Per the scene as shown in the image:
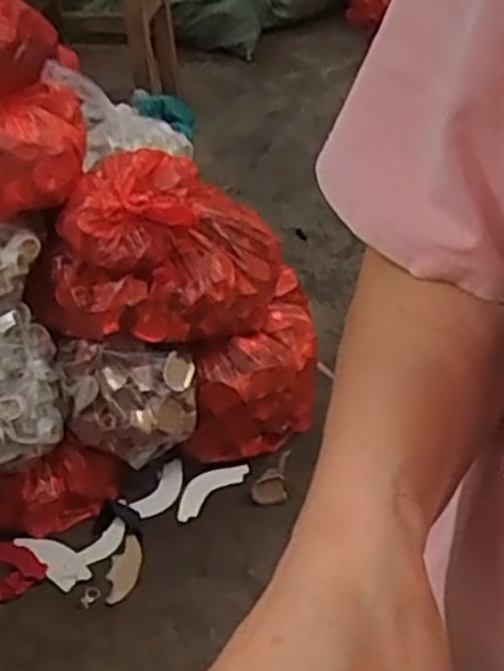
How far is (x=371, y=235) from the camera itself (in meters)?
0.311

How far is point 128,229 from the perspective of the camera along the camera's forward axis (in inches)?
39.43

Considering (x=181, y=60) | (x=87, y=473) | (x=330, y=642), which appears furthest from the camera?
(x=181, y=60)

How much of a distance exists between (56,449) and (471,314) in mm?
883

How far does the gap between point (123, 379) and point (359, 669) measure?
0.884 metres

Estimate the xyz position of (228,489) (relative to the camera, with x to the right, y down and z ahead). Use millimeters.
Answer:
(-37, 235, 1167)

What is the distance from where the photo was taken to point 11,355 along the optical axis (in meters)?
1.015

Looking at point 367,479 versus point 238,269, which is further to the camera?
point 238,269

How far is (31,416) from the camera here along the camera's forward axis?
3.343 feet

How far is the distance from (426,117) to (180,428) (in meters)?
0.861

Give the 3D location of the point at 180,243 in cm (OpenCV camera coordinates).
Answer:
(-9.8, -12.2, 105.6)

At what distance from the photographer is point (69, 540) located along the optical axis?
3.579ft

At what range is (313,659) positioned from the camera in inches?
7.39

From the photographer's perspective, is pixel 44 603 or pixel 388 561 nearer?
pixel 388 561

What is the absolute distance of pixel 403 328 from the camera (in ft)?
0.961

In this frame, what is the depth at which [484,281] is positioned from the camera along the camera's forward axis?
0.991ft

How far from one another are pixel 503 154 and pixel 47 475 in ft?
3.033

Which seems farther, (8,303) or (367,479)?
(8,303)

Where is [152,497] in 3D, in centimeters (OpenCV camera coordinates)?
(-14.9, 24.3, 113.8)

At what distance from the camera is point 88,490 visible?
3.614ft

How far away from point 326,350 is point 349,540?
3.957 ft

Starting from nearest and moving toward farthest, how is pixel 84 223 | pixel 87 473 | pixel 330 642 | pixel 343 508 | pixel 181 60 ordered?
pixel 330 642 < pixel 343 508 < pixel 84 223 < pixel 87 473 < pixel 181 60

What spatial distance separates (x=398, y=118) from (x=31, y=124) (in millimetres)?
801
